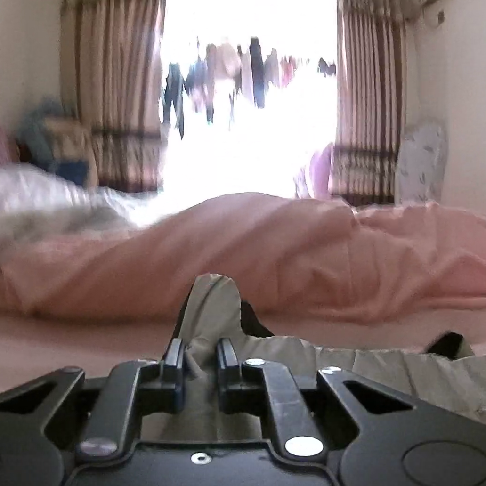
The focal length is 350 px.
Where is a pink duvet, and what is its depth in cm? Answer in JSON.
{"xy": [326, 260], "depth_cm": 53.0}
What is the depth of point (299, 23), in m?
2.110
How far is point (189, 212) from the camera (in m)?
0.517
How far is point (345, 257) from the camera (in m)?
0.539
